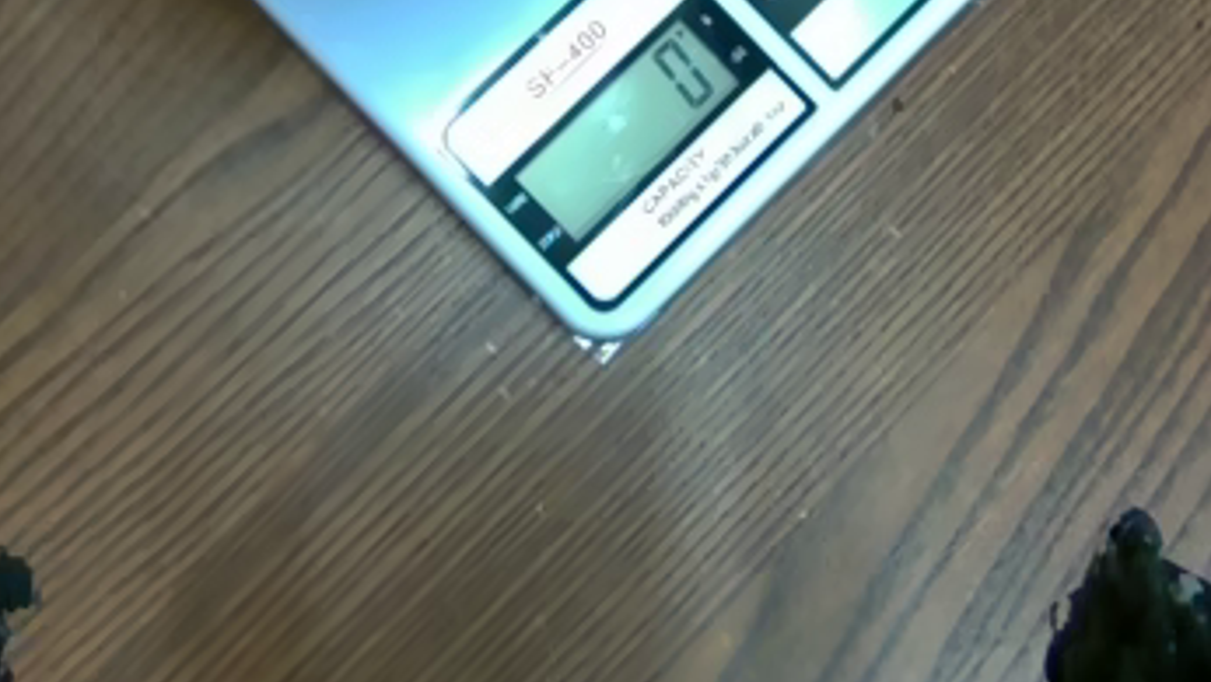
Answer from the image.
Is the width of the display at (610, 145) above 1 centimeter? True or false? true
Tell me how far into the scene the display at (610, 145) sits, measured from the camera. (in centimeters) The display at (610, 145) sits about 25.3 centimeters away.
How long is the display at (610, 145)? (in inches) Roughly 2.0 inches at its longest.
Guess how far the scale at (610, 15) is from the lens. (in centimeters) Close to 25.5 centimeters.
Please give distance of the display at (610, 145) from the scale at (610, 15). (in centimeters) Approximately 2.9 centimeters.
